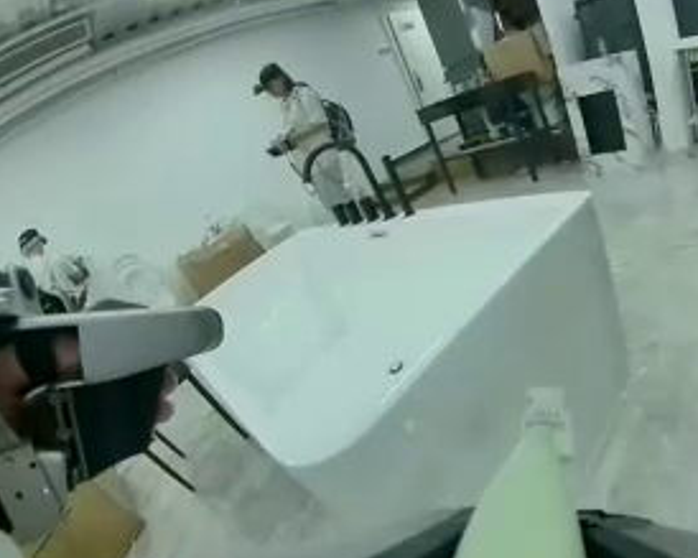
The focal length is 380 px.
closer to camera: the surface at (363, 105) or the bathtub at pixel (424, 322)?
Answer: bathtub at pixel (424, 322)
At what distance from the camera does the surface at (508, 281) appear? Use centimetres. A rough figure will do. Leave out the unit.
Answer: 55
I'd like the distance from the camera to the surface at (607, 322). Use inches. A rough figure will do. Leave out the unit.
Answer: 29
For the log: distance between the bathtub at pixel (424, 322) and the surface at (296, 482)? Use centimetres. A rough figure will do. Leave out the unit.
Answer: 72
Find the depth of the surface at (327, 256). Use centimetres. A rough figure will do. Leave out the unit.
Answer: 162
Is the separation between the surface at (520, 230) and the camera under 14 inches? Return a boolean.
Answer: False
